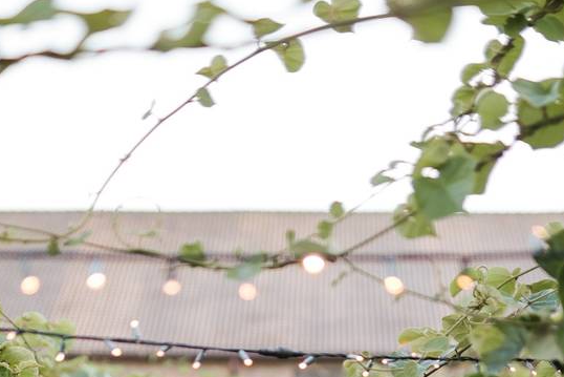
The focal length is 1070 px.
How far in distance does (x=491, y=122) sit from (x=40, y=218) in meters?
21.3

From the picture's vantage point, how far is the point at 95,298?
1989cm

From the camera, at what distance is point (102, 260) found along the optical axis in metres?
20.9

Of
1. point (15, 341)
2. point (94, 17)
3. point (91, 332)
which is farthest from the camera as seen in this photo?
point (91, 332)

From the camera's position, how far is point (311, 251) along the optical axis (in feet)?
4.25

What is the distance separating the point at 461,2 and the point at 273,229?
20734 millimetres

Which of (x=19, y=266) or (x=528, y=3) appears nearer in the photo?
(x=528, y=3)

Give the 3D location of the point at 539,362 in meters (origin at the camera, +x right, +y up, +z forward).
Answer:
(0.61, -0.41, 2.56)

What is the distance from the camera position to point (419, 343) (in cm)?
270

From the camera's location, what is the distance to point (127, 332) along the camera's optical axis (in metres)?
19.1

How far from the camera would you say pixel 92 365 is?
7.67m

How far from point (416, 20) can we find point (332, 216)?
0.64 meters

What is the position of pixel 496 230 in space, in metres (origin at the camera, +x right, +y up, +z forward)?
(4.20, -0.83, 21.23)

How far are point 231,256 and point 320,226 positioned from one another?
182 mm

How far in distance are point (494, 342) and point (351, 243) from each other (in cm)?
1915

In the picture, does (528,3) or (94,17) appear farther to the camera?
(528,3)

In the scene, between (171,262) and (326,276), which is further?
(326,276)

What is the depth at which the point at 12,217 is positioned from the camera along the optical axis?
21799mm

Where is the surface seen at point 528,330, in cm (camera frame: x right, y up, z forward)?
(32, -18, 140)

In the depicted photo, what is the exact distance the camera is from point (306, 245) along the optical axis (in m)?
1.28

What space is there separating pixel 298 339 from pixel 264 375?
2.99 ft

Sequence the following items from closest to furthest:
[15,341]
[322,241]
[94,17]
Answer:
1. [94,17]
2. [322,241]
3. [15,341]

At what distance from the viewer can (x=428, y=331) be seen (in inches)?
106
